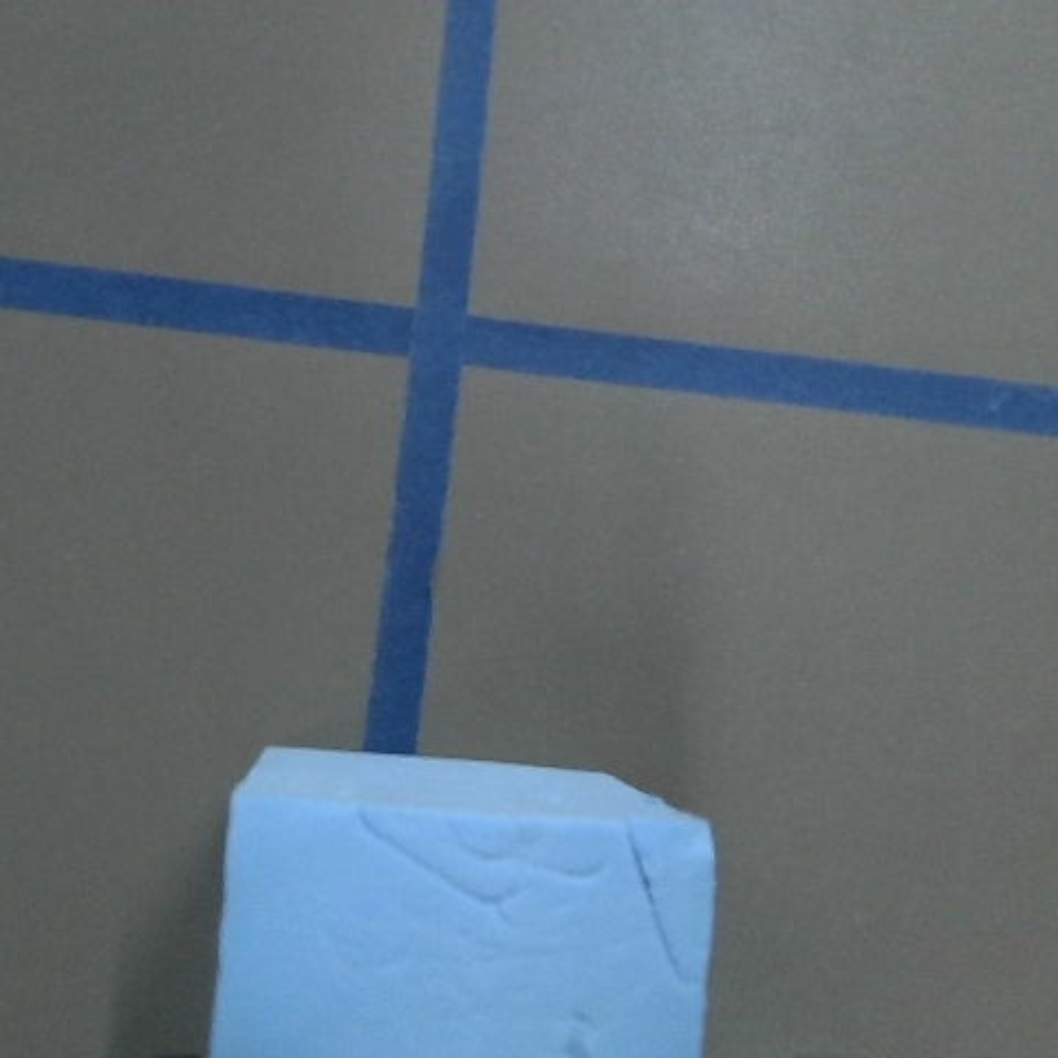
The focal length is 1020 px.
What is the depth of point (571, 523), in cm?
18.8
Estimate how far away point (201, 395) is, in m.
0.19
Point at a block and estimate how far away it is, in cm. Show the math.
Location: (428, 904)
Edges: (224, 900), (710, 933)
Apparent size = sqrt((710 - 224)^2 + (933 - 900)^2) = 487 px
Real size ≈ 6.0 cm
Depth = focal length * real size / apparent size = 1020 * 6.0 / 487 = 12.6 cm
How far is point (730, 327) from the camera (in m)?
0.19
